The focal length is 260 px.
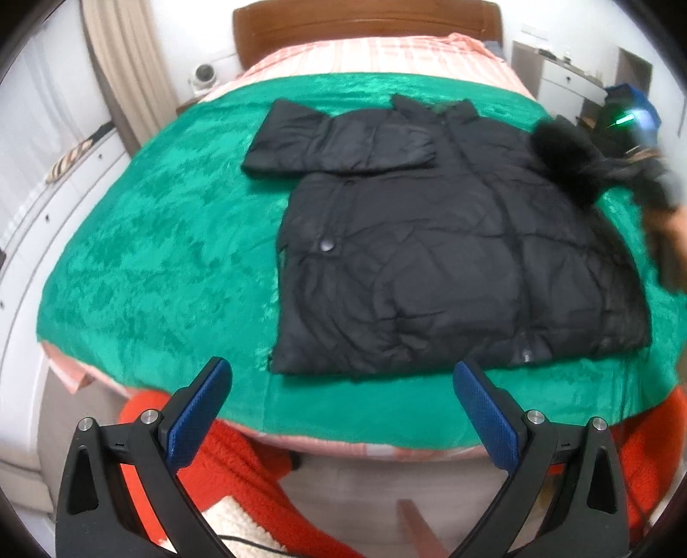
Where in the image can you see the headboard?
(365,25)

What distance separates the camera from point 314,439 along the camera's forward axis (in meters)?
0.213

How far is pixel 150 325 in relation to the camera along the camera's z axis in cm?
26.6

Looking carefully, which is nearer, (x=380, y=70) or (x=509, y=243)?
(x=509, y=243)

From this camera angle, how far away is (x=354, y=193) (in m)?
0.301

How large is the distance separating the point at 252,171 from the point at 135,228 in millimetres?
266

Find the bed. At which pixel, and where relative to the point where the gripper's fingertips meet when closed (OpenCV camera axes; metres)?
(150, 257), offset (-0.299, -0.078, 0.198)

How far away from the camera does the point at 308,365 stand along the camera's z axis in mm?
203

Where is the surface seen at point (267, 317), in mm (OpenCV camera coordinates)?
(-78, 33, 260)

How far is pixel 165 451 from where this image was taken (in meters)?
0.052

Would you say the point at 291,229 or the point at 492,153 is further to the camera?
the point at 492,153

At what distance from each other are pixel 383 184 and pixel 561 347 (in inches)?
10.65

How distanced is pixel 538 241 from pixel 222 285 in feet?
1.176

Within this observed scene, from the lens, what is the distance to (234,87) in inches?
39.59

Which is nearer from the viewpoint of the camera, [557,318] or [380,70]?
[557,318]

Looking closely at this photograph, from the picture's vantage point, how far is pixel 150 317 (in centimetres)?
27.1

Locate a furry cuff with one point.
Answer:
(563,158)

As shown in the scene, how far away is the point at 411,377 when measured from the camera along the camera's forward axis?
21.5 cm

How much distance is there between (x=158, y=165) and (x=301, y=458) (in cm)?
85.2

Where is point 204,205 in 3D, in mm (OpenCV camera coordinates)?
(-231, -133, 381)
